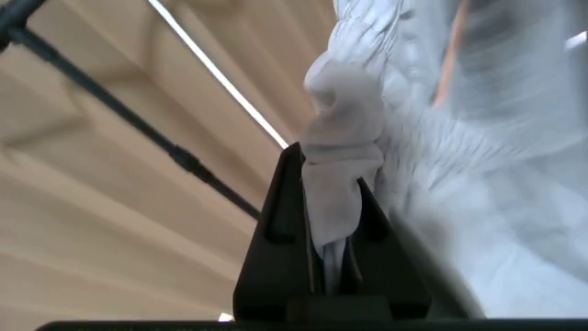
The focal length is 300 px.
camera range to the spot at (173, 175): 81.5 cm
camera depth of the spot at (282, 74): 72.6 cm
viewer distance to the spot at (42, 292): 84.4 cm
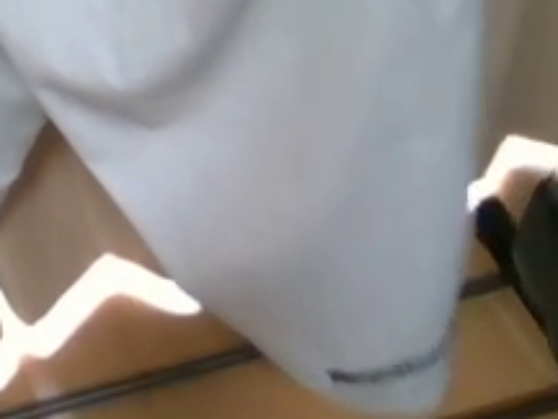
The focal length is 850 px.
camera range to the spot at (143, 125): 52.6 cm
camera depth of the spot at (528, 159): 119.3 cm
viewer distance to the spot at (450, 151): 47.4 cm
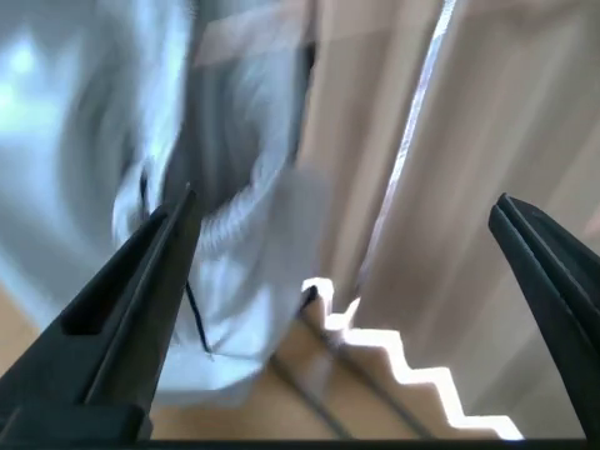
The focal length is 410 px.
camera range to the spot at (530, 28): 53.6 cm
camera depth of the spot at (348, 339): 122.5 cm
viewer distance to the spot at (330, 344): 121.7 cm
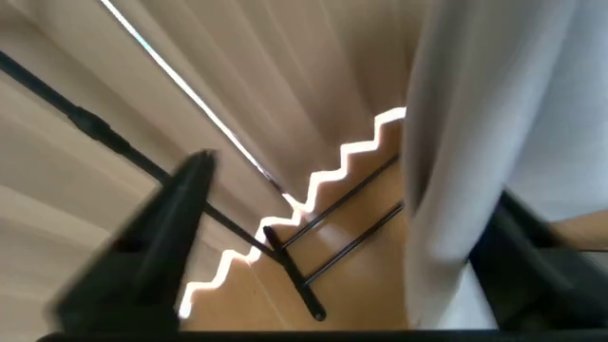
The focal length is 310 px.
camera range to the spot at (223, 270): 126.2 cm
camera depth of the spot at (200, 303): 123.5 cm
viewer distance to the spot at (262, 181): 103.0 cm
